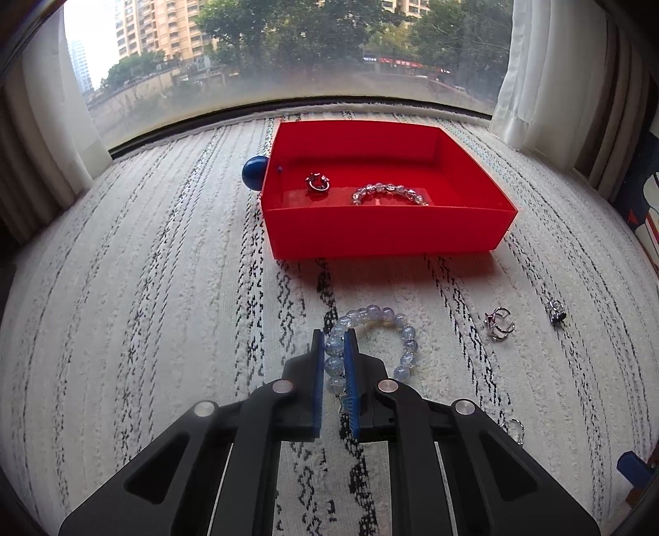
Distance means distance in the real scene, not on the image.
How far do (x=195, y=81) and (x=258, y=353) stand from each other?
541 millimetres

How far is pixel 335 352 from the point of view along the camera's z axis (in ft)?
0.497

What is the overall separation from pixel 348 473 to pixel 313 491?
0.022 meters

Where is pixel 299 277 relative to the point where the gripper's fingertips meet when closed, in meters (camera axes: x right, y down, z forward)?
(-0.022, -0.033, 0.059)

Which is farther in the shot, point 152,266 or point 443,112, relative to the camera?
point 443,112

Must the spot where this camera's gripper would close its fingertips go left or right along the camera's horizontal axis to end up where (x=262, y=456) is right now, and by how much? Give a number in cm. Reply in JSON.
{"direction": "left", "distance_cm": 1.6}

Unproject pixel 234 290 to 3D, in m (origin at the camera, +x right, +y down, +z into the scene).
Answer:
(-0.071, 0.012, 0.182)

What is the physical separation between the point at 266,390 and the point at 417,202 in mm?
225

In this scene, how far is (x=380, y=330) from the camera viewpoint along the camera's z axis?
162 millimetres

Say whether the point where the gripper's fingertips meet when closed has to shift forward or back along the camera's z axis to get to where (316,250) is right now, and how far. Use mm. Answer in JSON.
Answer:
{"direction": "forward", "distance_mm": 55}

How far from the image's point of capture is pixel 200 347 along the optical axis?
15.3cm

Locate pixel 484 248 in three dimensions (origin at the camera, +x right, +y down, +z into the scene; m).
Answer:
(0.139, -0.023, 0.195)

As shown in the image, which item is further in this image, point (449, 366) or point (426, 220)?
point (426, 220)

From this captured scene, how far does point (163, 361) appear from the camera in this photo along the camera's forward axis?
14.4 cm

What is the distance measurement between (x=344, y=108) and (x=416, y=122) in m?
0.148

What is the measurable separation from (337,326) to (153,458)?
0.133 m

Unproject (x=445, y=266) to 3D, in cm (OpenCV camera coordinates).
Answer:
(9.7, -0.7, 19.5)

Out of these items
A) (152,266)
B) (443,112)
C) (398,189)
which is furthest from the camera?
(443,112)

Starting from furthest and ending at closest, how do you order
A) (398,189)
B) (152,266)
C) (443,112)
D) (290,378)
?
(443,112)
(398,189)
(152,266)
(290,378)

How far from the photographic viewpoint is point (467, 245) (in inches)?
7.55

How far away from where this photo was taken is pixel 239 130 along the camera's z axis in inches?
15.34

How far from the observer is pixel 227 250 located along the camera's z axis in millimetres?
206

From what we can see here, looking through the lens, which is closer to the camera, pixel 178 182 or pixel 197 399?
pixel 197 399

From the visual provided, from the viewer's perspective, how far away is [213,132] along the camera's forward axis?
39.6 cm

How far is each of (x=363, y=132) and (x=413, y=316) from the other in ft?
0.747

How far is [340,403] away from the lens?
0.438 ft

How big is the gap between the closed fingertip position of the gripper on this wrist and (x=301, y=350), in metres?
0.032
